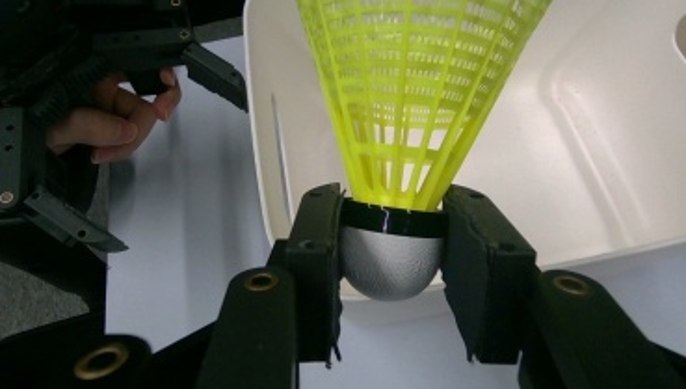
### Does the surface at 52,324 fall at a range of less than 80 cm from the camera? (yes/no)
yes

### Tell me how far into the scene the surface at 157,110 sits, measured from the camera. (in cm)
25.0 cm

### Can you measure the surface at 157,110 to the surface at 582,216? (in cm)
30.5 cm

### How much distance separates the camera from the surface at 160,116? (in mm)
252 mm

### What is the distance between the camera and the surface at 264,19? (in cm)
21.9 cm

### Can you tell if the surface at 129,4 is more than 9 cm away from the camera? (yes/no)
yes

